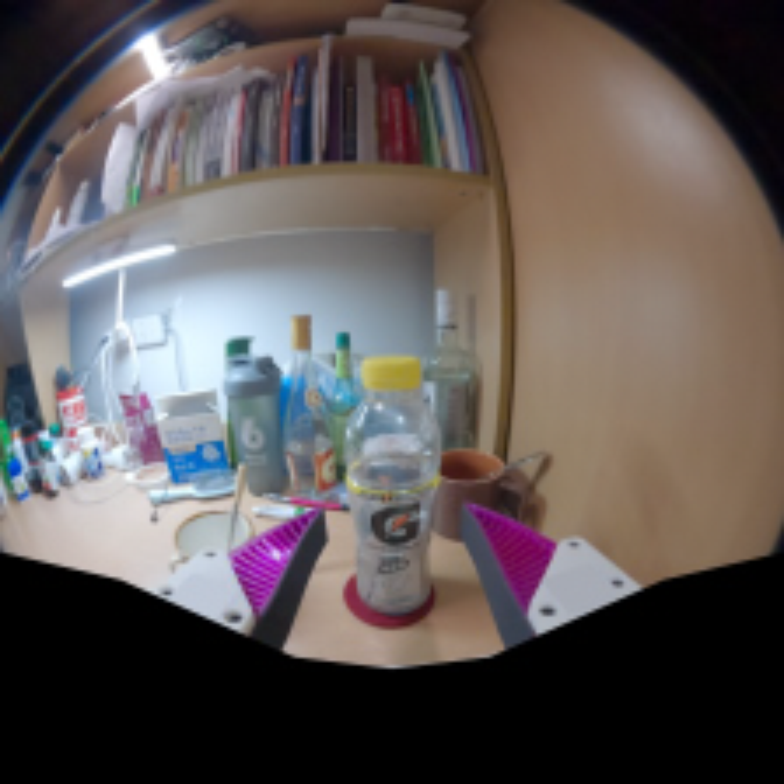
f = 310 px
### 0.14 m of clearance, enough for the sports-drink bottle? Write 1 for yes and 0 for no.
1

### closer one? the sports-drink bottle / the small red coaster
the sports-drink bottle

